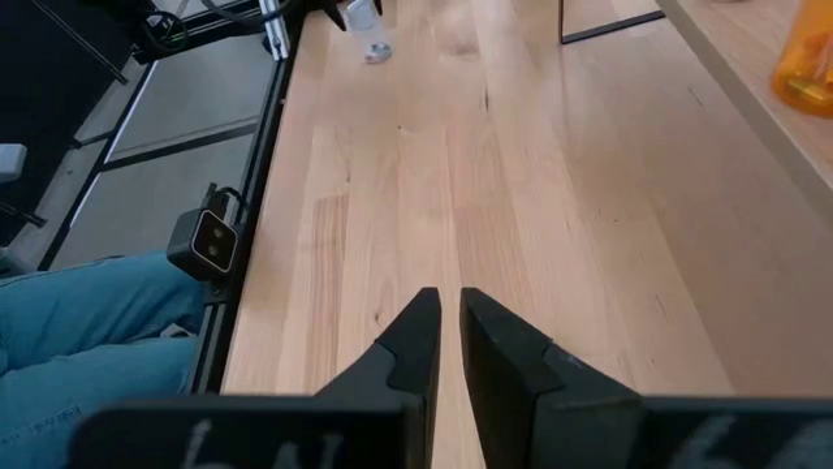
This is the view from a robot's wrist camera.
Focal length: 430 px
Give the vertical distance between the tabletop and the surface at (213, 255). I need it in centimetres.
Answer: 3.3 cm
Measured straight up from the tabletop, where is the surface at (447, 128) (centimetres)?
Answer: 0.0 cm
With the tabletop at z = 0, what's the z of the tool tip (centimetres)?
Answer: 17.3 cm
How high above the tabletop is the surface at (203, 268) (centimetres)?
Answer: 3.3 cm
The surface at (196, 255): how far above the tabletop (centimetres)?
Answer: 4.7 cm
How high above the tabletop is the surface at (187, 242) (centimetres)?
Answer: 5.6 cm
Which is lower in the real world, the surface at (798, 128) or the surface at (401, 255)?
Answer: the surface at (401, 255)
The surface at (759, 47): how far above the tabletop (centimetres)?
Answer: 14.5 cm
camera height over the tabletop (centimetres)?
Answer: 27.2 cm
